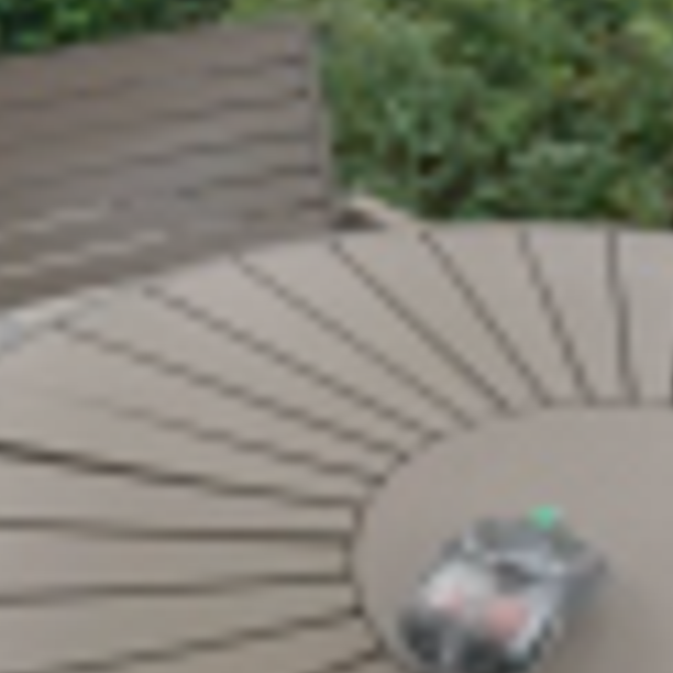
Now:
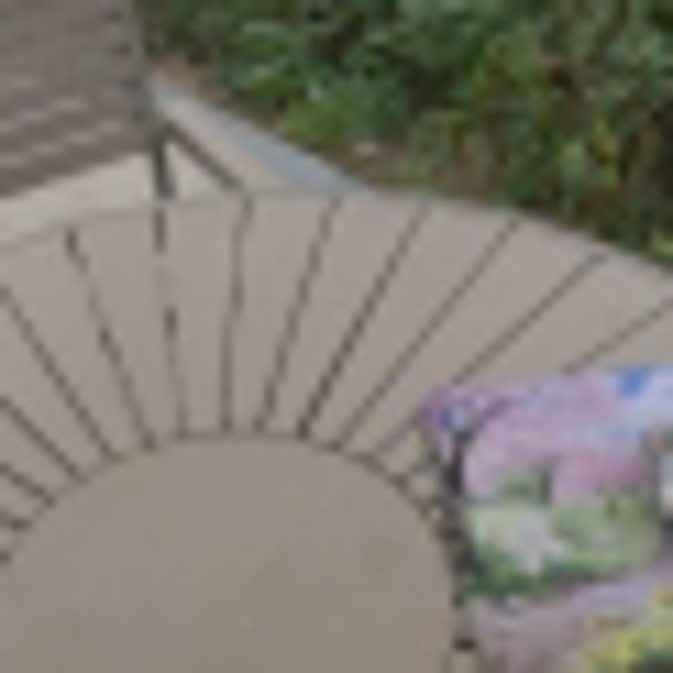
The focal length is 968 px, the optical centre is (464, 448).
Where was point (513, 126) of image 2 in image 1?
hidden
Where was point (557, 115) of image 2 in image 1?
out of view
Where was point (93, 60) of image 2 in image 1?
[277, 138]
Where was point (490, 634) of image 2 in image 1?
out of view
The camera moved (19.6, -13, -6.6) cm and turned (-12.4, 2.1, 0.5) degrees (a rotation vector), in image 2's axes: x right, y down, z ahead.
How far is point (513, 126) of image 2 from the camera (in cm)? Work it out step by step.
In image 1: hidden, so can't triangulate
Depth by eye ~ 211.9 cm
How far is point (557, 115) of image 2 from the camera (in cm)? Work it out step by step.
In image 1: out of view, so can't triangulate
Depth by eye ~ 205.5 cm
